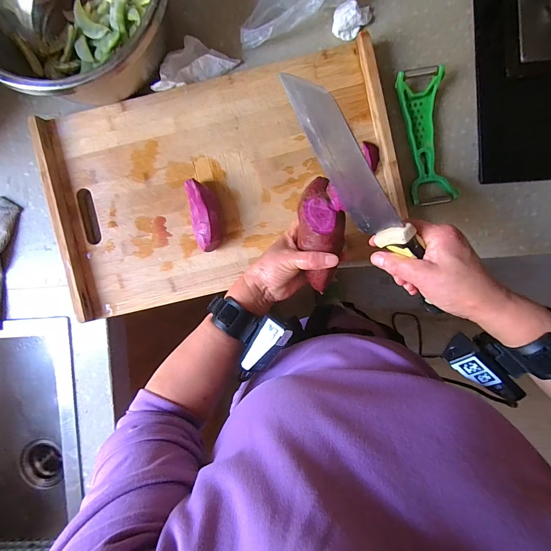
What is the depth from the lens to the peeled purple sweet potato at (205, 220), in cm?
40.9
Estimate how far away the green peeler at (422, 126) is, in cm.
41.7
